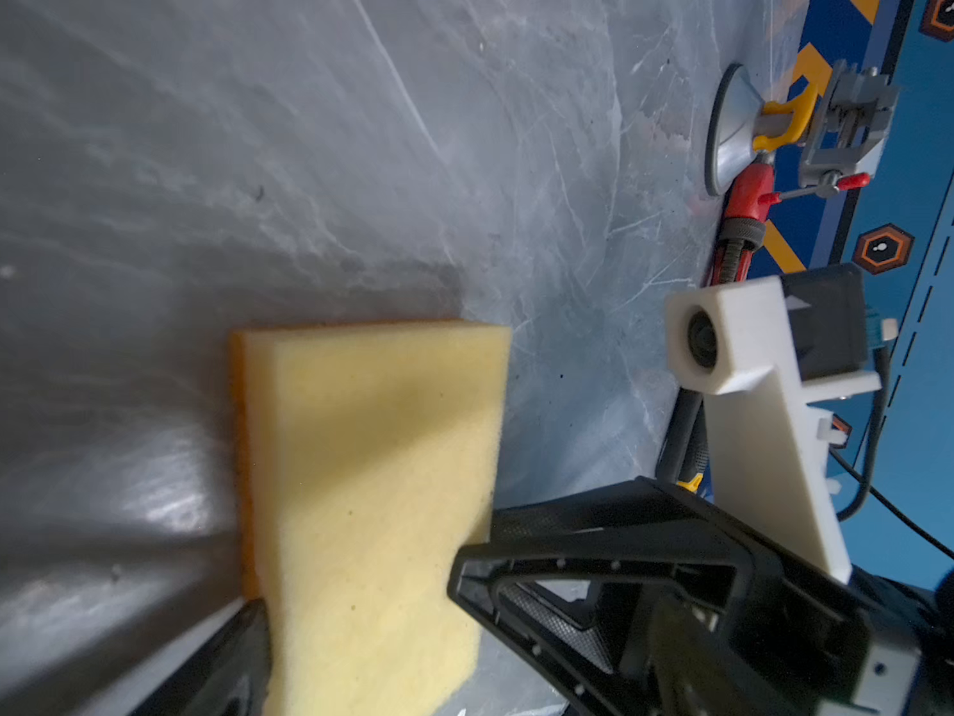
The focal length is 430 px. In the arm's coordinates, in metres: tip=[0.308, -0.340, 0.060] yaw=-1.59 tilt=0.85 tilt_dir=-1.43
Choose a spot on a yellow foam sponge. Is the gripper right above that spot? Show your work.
Yellow foam sponge: pixel (366, 562)
Spot straight below the gripper: (390, 572)
Offset right in the picture: about -0.007 m
Offset up in the picture: about 0.007 m
Picture right, in the arm's axes = (cos(yaw), sin(yaw)) = (cos(-1.59), sin(-1.59)) = (-0.019, -1.000)
Picture up, in the arm's axes = (-sin(yaw), cos(yaw)) = (1.000, -0.019)
Move = offset right * picture right + offset up * picture up = -0.007 * (-0.019, -1.000) + 0.007 * (1.000, -0.019) = (0.007, 0.007) m
New position = tip + move = (0.308, -0.340) + (0.007, 0.007) = (0.315, -0.333) m
Length of the move = sqrt(0.007^2 + 0.007^2) = 0.010 m
Lined up (within 0.02 m)? 0.010 < 0.02, so yes
